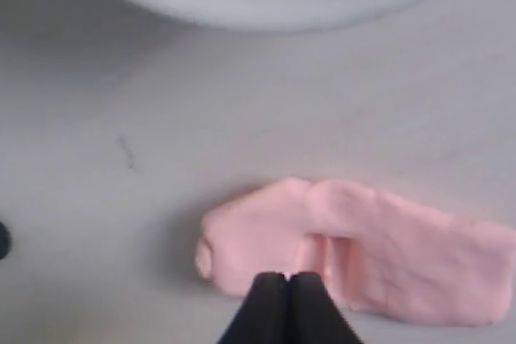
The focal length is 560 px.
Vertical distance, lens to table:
6.0 inches.
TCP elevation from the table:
1.9 inches.
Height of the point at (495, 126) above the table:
0.0 inches.
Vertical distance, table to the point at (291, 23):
2.2 inches.
